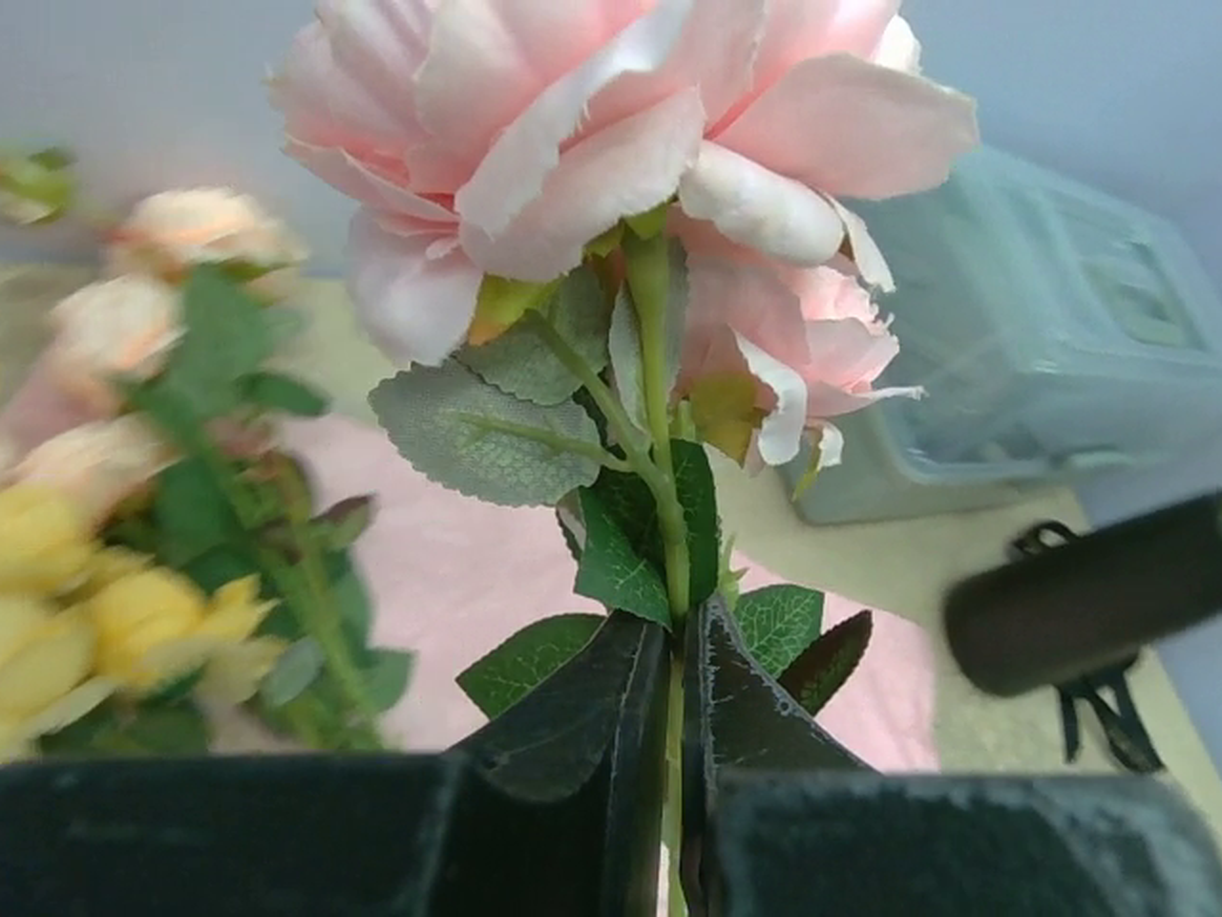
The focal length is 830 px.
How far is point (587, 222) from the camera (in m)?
0.09
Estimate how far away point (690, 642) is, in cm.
11.0
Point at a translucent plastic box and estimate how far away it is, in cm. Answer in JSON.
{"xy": [1079, 362], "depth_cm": 48.6}
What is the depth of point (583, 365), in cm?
11.4
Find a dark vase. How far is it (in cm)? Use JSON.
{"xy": [1053, 616], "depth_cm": 57.2}
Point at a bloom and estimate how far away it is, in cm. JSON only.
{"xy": [119, 319], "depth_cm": 32.3}
